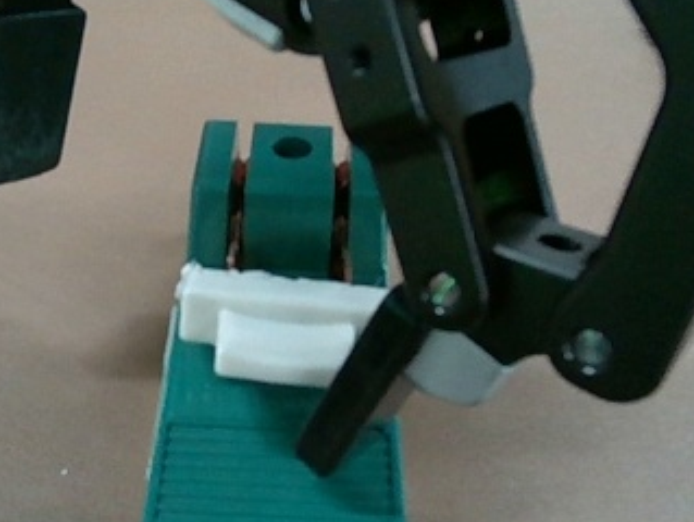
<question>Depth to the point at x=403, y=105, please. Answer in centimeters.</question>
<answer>Roughly 10 cm from the viewpoint.</answer>
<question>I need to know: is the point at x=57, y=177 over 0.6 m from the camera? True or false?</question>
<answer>False</answer>
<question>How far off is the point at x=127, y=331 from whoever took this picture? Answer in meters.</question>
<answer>It's 0.20 m away.</answer>
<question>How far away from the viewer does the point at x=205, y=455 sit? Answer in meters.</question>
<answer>Estimated at 0.14 m.</answer>
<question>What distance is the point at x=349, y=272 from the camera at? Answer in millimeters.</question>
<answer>It's 162 mm away.</answer>
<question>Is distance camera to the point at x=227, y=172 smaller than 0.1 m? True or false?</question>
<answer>False</answer>
